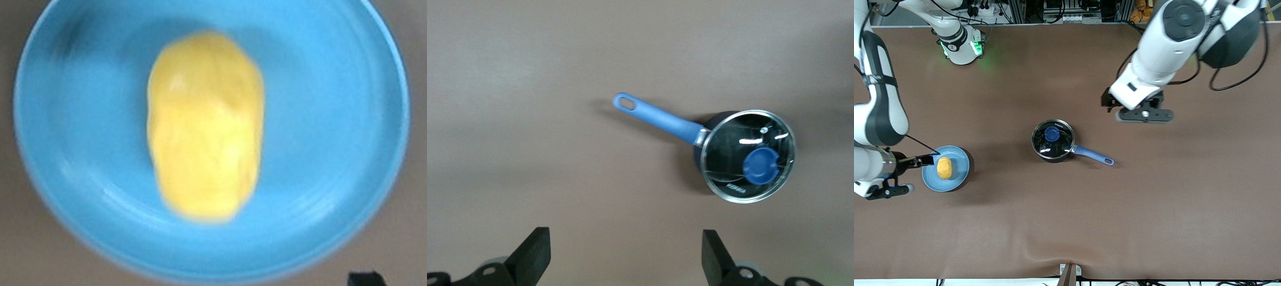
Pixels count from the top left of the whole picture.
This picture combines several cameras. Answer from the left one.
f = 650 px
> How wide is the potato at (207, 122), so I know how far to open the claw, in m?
0.053 meters
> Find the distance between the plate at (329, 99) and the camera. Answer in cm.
33.2 centimeters
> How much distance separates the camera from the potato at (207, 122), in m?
0.288 meters
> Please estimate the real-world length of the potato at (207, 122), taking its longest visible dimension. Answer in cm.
9.0 centimeters
